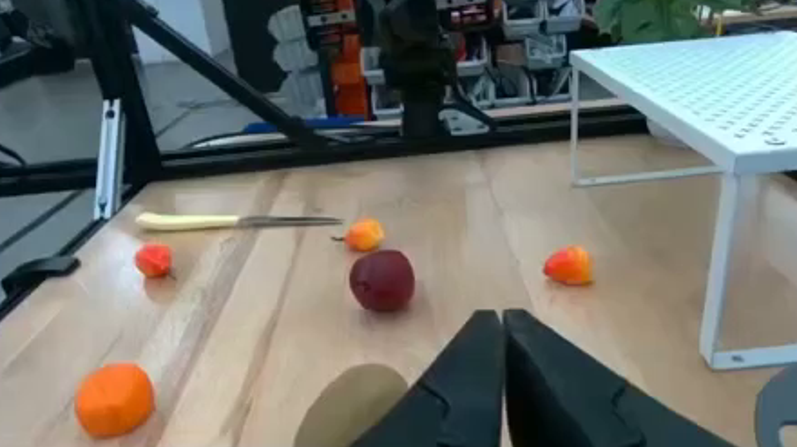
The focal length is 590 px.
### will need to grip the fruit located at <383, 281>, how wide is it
~4.5 cm

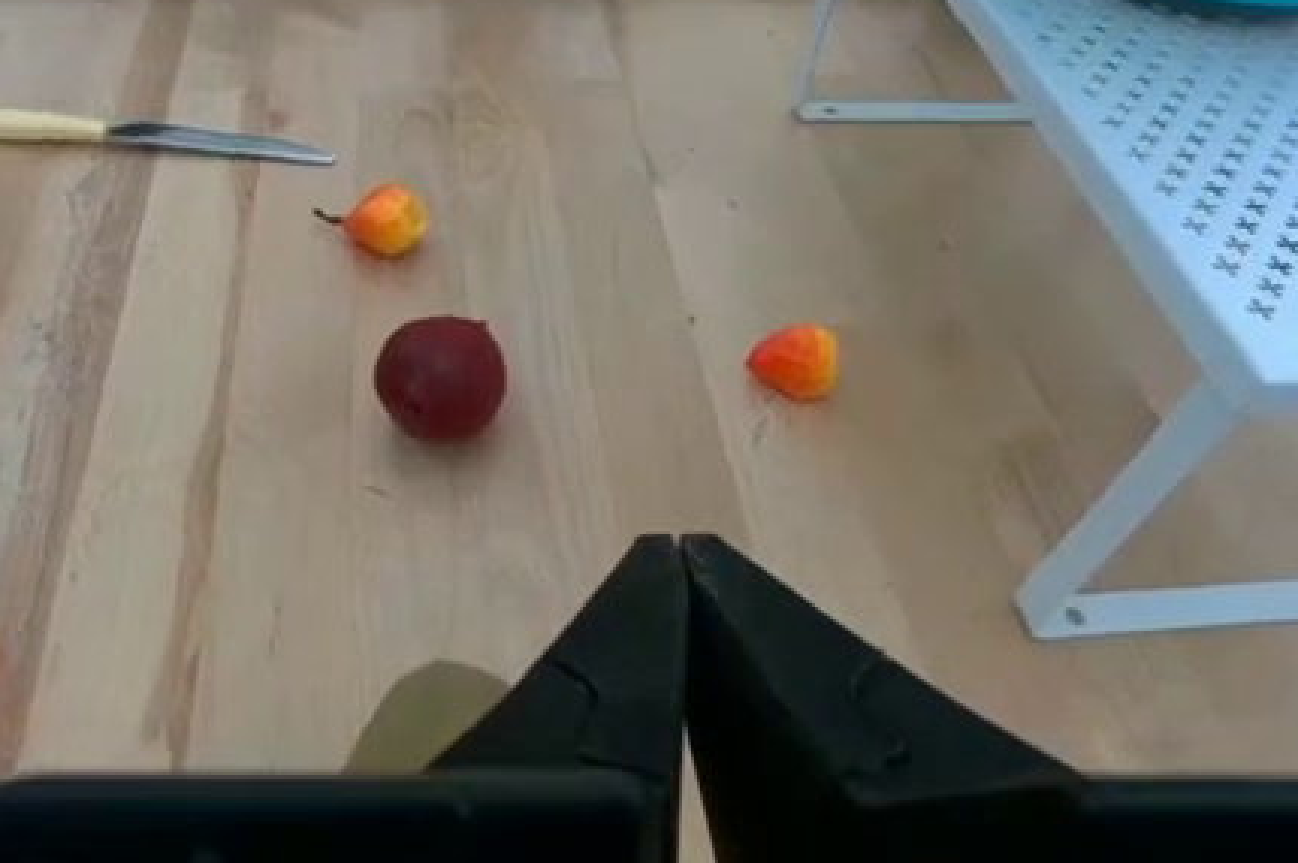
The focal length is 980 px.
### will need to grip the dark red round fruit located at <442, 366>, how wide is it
~4.6 cm

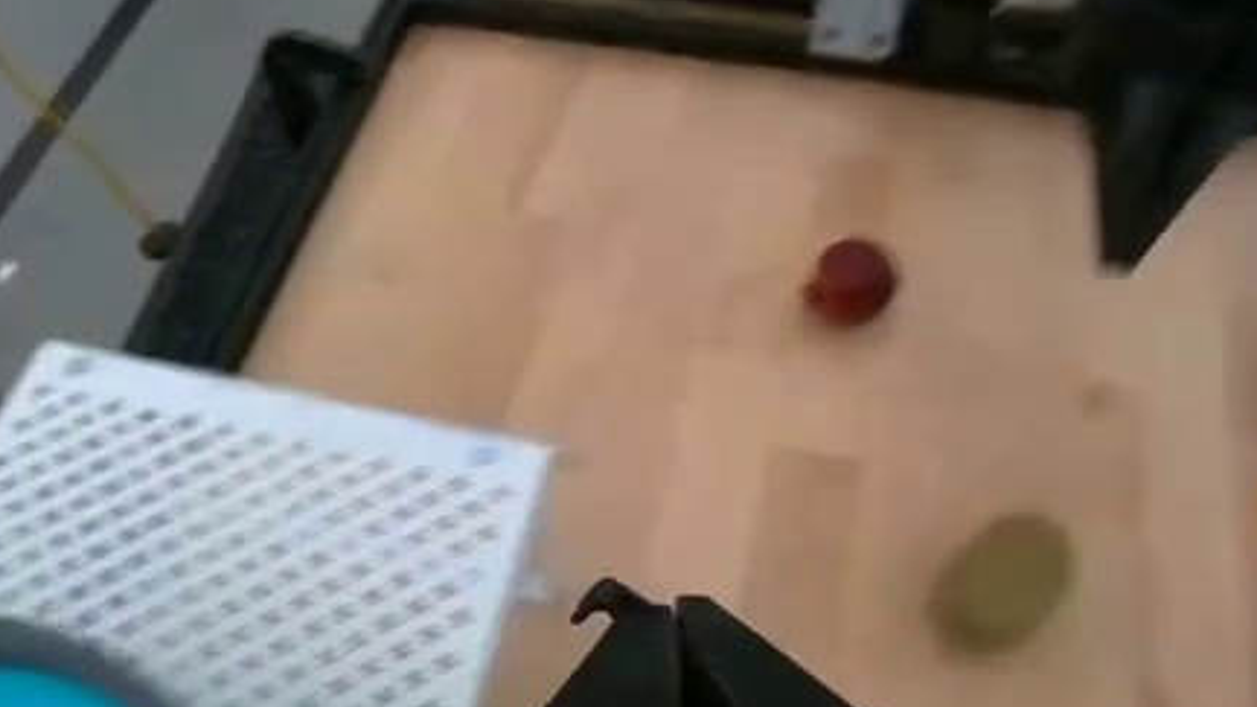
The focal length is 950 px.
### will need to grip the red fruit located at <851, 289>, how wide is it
~4.7 cm

